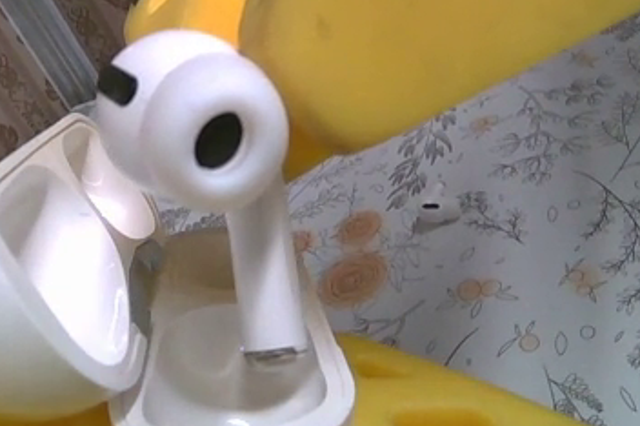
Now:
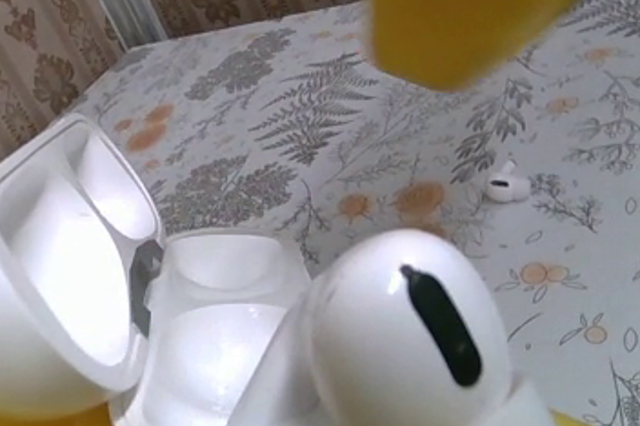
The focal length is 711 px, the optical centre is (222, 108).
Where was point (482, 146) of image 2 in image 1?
[414, 171]
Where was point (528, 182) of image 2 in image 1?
[457, 202]
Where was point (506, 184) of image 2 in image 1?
[437, 206]
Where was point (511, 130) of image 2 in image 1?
[439, 152]
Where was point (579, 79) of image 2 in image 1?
[497, 97]
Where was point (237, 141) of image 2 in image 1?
hidden
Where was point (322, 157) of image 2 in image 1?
hidden
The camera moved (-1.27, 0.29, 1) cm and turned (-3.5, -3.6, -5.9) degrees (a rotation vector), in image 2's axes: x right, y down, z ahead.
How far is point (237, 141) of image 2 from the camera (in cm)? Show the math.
Match in image 1: hidden, so can't triangulate
Estimated depth ≈ 54.6 cm
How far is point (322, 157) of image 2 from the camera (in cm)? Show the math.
Match in image 1: hidden, so can't triangulate
Estimated depth ≈ 47.6 cm
